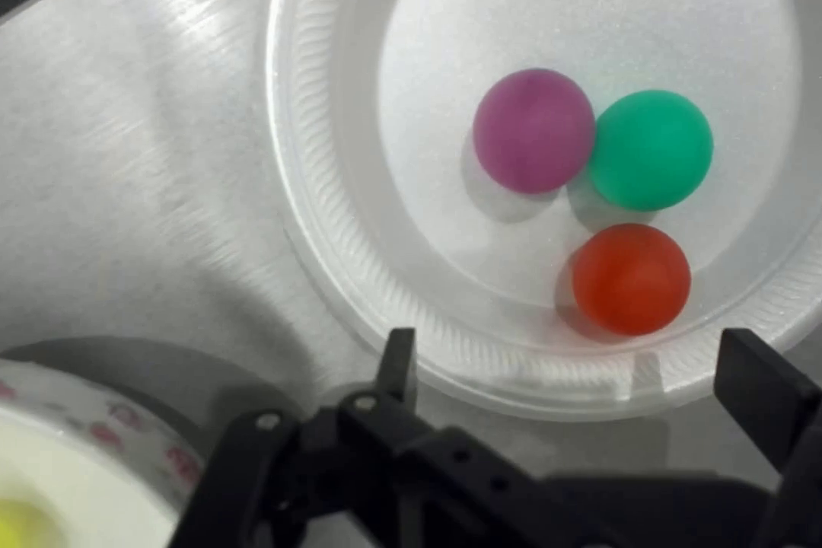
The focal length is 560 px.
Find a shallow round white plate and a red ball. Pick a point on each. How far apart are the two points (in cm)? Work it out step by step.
Shallow round white plate: pixel (423, 137), depth ≈ 19.9 cm
Red ball: pixel (632, 279), depth ≈ 18.4 cm
Difference across the image ≈ 8.6 cm
Depth difference = 19.9 - 18.4 = 1.5 cm
Total distance = sqrt(difference across the image^2 + depth difference^2) = sqrt(8.6^2 + 1.5^2) = 8.7 cm
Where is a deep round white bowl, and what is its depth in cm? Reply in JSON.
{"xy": [81, 488], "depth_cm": 20.6}
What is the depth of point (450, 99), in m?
0.20
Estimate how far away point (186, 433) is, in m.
0.22
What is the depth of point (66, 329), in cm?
20.5
